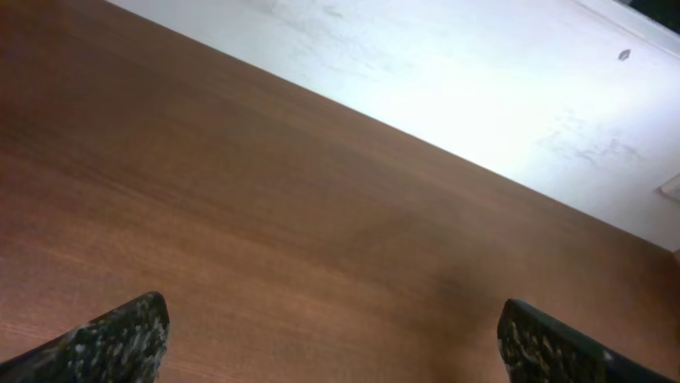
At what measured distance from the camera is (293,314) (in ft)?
1.369

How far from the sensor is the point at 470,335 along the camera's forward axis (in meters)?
0.498

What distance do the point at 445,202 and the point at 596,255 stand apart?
40.8 centimetres

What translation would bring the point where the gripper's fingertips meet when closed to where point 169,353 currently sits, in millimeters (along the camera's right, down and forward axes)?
(-170, 127, 246)

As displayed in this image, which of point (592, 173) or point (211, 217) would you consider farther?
point (592, 173)

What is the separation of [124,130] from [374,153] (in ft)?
1.423

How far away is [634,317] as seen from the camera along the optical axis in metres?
0.685

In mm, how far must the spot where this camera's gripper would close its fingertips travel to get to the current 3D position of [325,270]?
389

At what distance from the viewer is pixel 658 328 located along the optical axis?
69.2cm

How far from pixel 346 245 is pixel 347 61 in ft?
1.308

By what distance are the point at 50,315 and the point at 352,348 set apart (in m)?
0.313

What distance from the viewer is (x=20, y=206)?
0.375 meters

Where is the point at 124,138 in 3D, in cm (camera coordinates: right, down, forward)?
(-30.8, -7.6, 48.8)

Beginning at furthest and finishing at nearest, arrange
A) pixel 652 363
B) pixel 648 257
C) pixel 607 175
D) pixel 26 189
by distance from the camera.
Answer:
pixel 648 257 → pixel 607 175 → pixel 652 363 → pixel 26 189

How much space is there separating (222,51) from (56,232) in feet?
1.638

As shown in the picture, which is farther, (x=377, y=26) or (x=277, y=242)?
(x=377, y=26)

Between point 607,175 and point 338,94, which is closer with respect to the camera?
point 338,94

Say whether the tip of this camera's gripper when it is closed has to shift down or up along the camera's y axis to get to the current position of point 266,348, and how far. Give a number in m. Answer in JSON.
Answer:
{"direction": "down", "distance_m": 0.139}

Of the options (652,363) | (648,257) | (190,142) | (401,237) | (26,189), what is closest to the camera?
(26,189)

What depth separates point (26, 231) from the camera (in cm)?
36.2

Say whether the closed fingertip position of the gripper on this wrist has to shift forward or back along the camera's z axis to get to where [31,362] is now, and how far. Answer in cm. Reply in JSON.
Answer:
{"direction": "back", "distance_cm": 3.7}

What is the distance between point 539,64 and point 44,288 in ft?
2.716

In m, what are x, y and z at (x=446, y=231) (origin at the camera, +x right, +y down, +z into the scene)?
(0.194, 0.072, 0.631)

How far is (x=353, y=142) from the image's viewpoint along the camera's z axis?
0.702m

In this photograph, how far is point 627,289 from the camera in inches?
29.19

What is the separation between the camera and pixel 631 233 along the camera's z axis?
93.1 centimetres

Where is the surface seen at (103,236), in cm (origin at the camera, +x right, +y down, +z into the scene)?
(-27.0, 5.1, 38.9)
